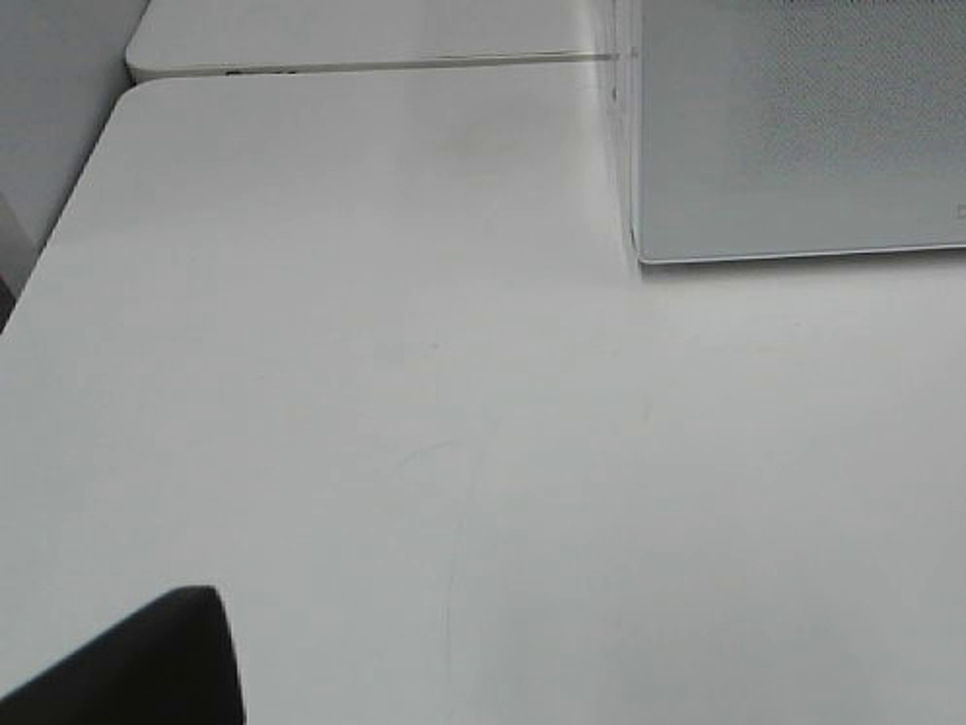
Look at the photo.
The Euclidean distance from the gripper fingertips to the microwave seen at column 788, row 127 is 0.40 m.
